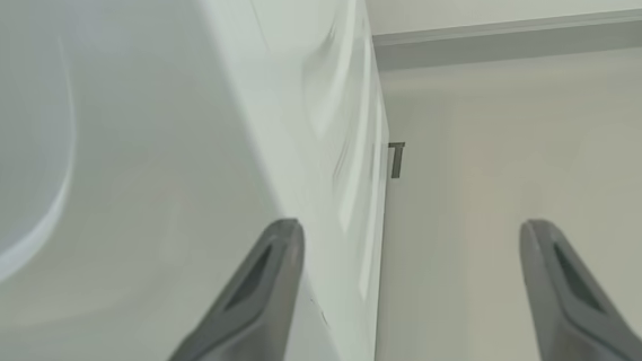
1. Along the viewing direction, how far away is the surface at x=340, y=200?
462mm
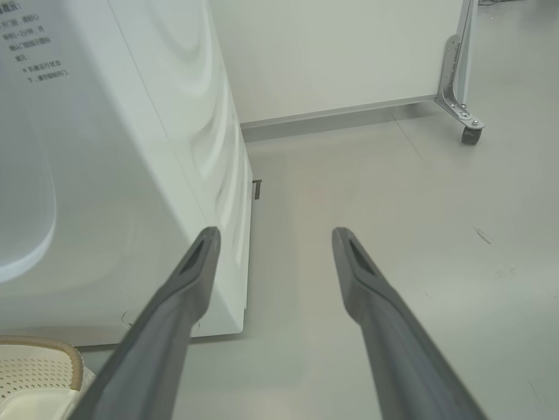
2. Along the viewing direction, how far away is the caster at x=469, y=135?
764mm
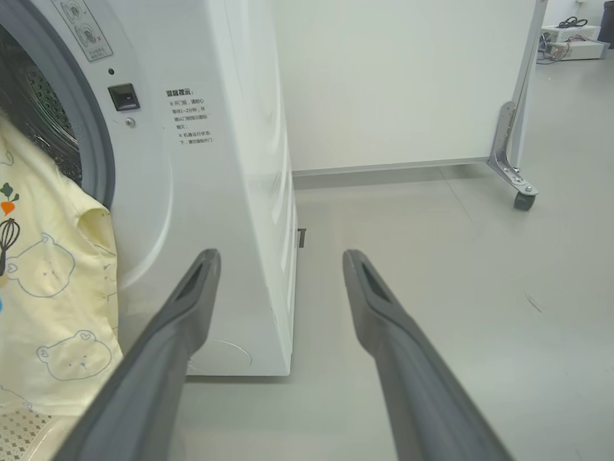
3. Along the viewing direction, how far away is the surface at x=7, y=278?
279mm
